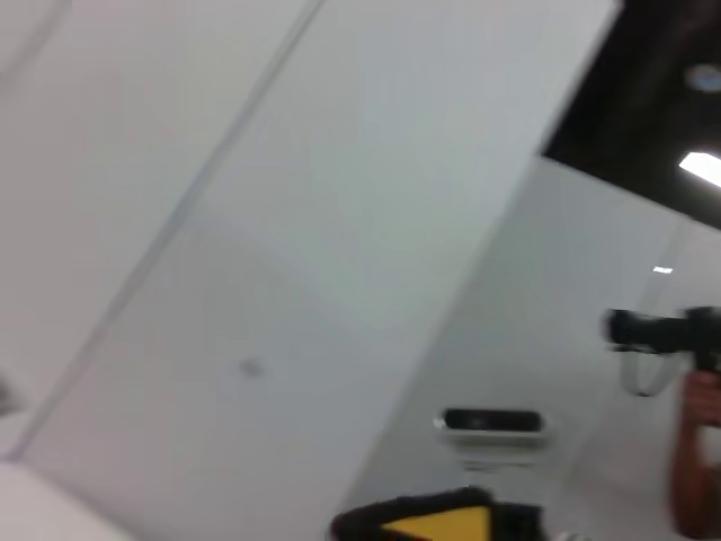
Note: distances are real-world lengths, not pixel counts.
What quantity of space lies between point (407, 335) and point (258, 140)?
0.335 m

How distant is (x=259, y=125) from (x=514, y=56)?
0.389m

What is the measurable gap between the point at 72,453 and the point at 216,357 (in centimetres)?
21.3

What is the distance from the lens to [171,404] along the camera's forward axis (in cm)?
90.0

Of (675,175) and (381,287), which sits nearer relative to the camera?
(381,287)

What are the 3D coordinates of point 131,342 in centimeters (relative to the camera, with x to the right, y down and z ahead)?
(-28.7, 8.9, 89.2)

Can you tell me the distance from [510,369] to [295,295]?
20.99 inches

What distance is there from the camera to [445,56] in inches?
38.90

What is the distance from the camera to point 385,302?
3.134ft

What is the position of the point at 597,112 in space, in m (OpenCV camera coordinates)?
(1.069, -0.707, 3.025)

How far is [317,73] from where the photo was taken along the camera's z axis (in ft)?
3.104

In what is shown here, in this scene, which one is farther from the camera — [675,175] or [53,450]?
[675,175]

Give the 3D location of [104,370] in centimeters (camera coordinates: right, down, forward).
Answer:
(-31.8, 12.4, 88.5)

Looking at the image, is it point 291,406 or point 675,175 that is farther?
point 675,175

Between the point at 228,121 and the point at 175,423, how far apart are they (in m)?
0.399

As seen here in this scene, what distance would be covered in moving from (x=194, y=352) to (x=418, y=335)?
1.000 ft

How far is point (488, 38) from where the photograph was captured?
100.2cm

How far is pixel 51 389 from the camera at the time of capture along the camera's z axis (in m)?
0.861

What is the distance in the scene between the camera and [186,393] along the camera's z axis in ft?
2.965

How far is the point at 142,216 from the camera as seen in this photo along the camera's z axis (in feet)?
2.809

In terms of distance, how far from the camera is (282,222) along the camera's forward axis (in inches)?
36.75
